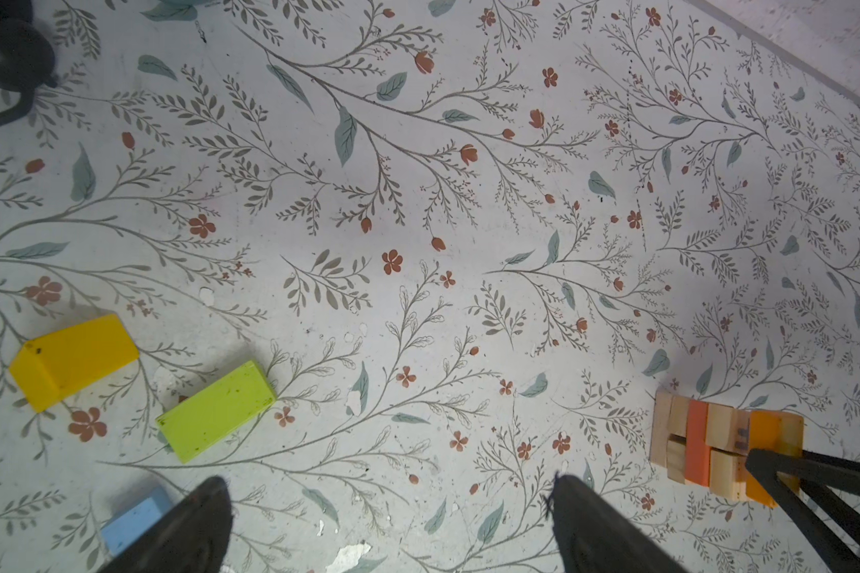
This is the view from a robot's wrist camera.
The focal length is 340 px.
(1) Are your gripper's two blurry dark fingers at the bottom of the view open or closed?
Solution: Open, spread wide apart
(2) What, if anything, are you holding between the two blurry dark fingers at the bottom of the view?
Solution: Nothing
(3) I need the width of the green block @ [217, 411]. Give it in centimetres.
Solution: Approx. 3.0 cm.
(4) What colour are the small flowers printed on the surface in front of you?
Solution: The small flowers are reddish-brown.
